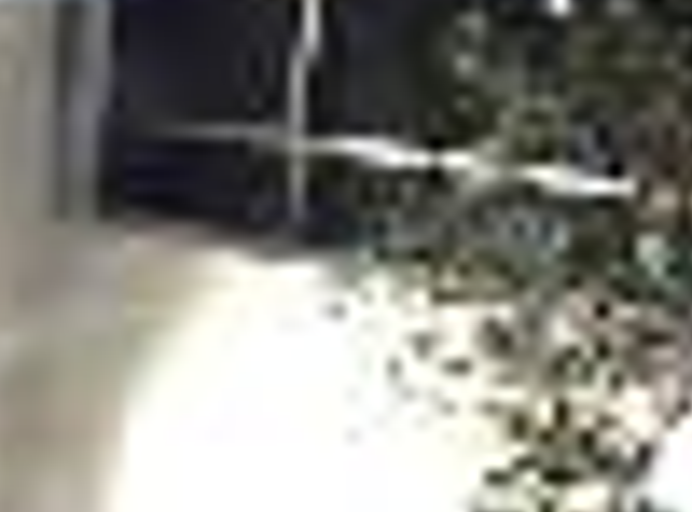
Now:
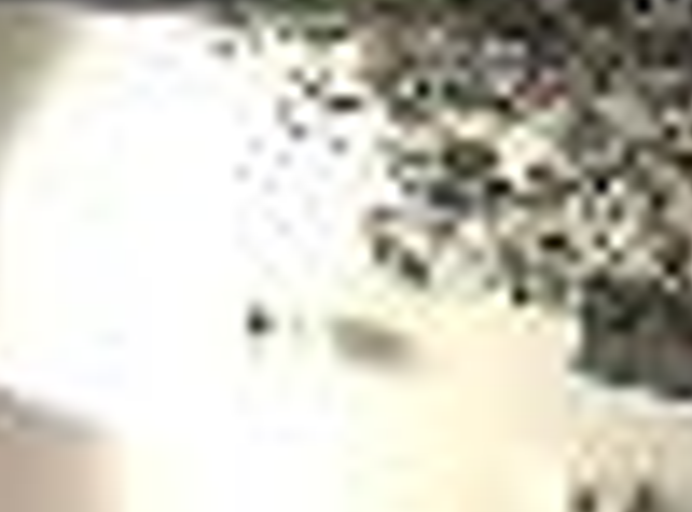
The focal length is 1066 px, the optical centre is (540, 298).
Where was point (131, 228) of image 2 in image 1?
[253, 469]
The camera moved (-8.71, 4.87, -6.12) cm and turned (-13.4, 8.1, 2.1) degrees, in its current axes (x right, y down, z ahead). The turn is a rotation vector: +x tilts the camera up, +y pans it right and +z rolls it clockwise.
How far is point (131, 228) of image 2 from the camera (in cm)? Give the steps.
In image 1: (253, 469)
Lens distortion: too large to triangulate
Depth: about 364.3 cm
